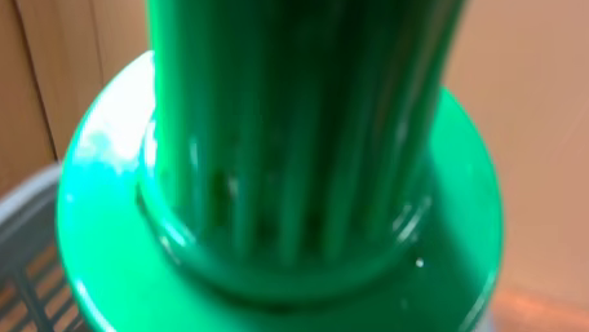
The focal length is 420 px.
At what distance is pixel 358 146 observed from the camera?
0.215 ft

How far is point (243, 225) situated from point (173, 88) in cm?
2.4

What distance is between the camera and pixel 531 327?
56.3 cm

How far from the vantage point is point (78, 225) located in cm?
6.7

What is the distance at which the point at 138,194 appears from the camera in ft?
0.23

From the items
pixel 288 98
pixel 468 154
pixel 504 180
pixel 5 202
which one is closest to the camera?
pixel 288 98

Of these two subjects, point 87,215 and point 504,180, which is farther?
point 504,180

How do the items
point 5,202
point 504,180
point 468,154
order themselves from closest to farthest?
point 468,154
point 5,202
point 504,180

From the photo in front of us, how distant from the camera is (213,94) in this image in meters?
0.06

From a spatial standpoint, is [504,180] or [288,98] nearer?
[288,98]

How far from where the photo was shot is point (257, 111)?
6.1cm

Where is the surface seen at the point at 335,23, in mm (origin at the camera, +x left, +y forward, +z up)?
(-5, 55, 19)

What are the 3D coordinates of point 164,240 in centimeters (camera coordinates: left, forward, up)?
(2.1, 6.8, -1.2)

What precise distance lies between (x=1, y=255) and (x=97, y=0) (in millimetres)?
417

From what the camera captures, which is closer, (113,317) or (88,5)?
(113,317)

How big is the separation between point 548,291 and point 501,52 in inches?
14.02

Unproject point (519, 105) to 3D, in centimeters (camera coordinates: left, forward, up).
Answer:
(-24.2, 46.3, 6.6)

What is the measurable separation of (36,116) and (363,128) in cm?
58.6

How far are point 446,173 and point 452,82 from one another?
424 mm

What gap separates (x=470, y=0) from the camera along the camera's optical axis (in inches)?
16.39

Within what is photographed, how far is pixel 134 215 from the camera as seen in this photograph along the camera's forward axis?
0.07m

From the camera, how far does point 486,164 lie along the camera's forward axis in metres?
0.08

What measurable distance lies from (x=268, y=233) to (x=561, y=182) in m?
0.53
